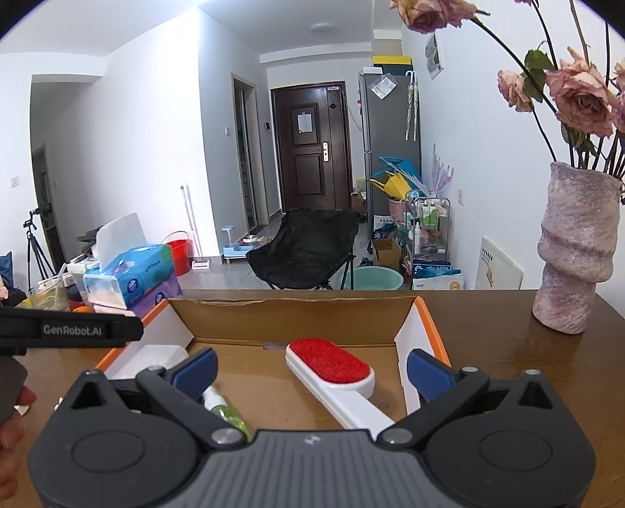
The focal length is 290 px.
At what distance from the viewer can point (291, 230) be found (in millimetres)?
1719

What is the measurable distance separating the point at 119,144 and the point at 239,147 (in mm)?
1494

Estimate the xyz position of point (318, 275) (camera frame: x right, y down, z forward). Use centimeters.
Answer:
(2.4, -3.4, 145.8)

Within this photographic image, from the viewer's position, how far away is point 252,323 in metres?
0.363

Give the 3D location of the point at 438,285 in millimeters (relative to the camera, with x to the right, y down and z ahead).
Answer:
(691, 16, 1511)

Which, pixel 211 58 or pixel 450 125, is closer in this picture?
pixel 450 125

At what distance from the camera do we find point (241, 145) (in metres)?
3.311

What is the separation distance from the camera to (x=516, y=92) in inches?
10.36

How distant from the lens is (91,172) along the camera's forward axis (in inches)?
101.32

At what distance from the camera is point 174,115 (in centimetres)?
221.6

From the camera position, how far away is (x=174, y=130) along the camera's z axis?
2.288 meters

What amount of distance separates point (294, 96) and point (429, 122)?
2.805 meters

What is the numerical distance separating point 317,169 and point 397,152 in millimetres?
2065

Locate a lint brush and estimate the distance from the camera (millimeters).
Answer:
(332,367), 253 millimeters

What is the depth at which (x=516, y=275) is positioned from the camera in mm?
894

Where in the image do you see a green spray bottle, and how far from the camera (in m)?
[225, 410], 0.238 m

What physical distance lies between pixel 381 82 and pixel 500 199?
78.73 inches

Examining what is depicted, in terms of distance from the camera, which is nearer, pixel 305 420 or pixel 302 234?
pixel 305 420

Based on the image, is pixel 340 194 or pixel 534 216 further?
pixel 340 194
